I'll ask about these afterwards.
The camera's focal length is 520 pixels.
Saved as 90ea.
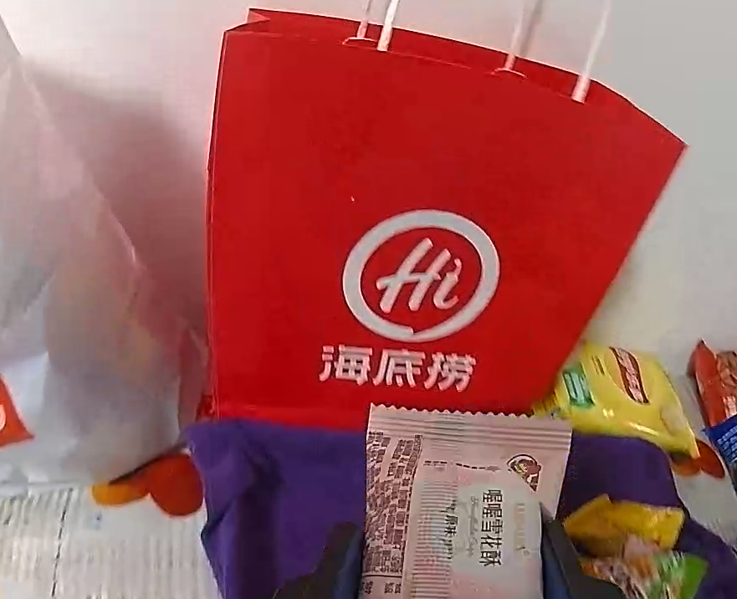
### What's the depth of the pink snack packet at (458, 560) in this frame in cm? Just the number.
9.7

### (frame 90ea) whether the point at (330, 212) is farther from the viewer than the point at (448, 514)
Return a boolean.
True

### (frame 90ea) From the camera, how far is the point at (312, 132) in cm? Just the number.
21.9

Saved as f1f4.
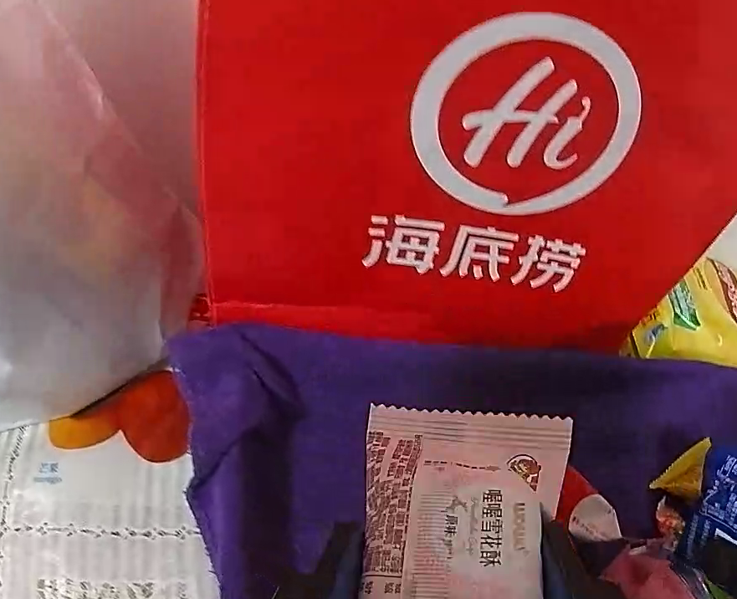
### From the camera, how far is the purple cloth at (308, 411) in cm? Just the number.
24.0

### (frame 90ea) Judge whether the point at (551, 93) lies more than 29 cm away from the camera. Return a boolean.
False

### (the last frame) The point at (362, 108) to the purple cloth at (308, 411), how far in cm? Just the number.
14.1

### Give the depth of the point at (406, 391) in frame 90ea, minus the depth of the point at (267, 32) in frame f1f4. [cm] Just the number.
18.4

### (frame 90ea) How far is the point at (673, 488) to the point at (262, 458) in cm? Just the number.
32.3

